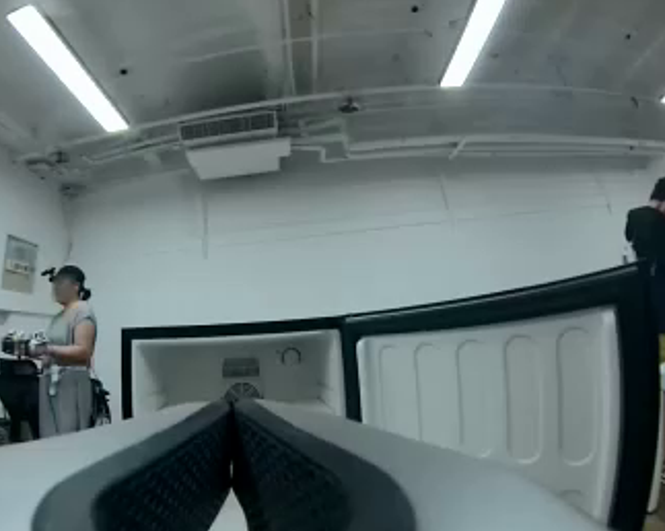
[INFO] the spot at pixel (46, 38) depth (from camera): 3.1 feet
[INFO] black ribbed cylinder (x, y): not found
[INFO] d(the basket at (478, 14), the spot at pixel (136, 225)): not in the image
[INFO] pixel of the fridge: (233, 361)
